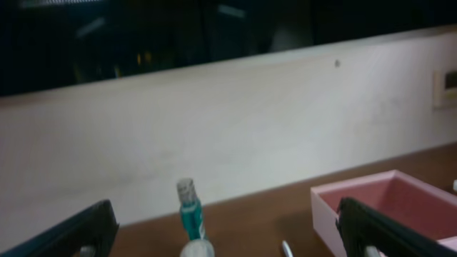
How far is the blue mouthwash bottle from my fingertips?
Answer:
Distance is 31.5cm.
